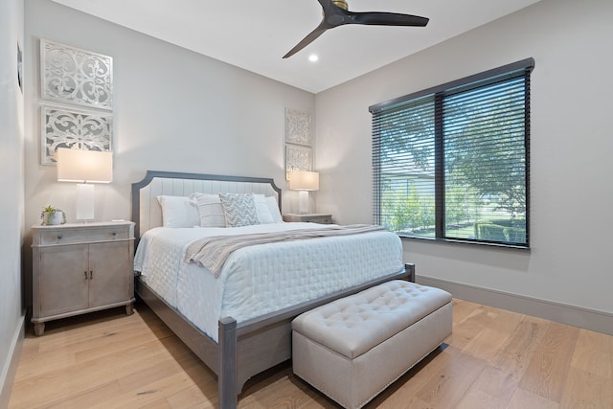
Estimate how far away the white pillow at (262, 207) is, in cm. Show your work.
Edge pixels: (255, 194), (267, 223)
True span ≈ 39.3 cm
Span in the image = √((267 - 255)² + (223 - 194)²) = 31 px
Focal length ≈ 290 px
Distance = focal length × true span / span in the image = 290 × 39.3 / 31 = 367.6 cm
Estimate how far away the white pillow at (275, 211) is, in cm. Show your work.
Edge pixels: (269, 196), (278, 222)
True span ≈ 36.5 cm
Span in the image = √((278 - 269)² + (222 - 196)²) = 28 px
Distance = focal length × true span / span in the image = 290 × 36.5 / 28 = 378.0 cm
